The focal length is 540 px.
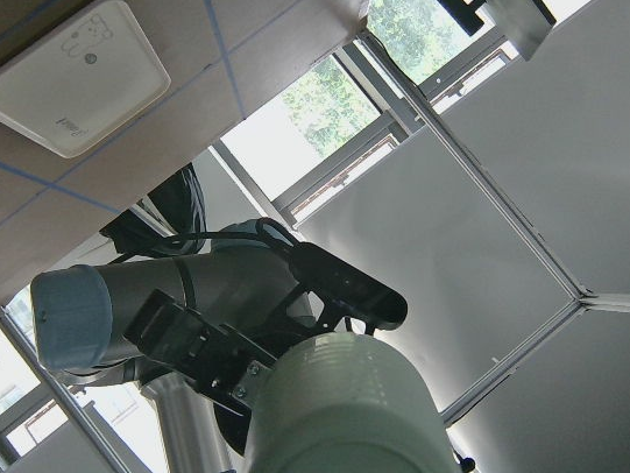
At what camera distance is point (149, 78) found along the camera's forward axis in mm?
892

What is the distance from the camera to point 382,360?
28.0cm

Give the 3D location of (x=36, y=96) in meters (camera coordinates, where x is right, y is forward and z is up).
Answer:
(-0.377, 0.728, 0.190)

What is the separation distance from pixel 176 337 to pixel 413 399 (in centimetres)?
11.3

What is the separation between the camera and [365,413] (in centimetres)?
24.8

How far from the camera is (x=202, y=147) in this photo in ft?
4.496

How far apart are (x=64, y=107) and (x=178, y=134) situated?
408 millimetres

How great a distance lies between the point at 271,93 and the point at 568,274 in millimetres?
883

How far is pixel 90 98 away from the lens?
823 millimetres

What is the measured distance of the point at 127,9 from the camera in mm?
694

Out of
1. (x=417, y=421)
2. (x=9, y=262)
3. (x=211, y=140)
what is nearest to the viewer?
(x=417, y=421)

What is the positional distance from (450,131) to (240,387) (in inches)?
49.08

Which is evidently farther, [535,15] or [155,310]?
[535,15]

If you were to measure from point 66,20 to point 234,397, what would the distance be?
0.572 m

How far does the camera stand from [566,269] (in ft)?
4.534

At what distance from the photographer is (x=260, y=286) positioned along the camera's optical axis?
446 mm

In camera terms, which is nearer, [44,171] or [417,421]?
[417,421]

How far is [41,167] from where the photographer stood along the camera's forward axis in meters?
0.906

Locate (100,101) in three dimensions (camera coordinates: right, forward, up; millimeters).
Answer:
(-338, 850, 212)

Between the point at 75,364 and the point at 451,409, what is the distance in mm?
1073

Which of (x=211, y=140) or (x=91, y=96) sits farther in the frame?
(x=211, y=140)

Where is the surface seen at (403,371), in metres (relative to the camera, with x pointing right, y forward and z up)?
(0.045, 0.277, -0.069)

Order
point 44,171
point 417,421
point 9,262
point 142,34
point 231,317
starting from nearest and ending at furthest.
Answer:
point 417,421
point 231,317
point 142,34
point 44,171
point 9,262
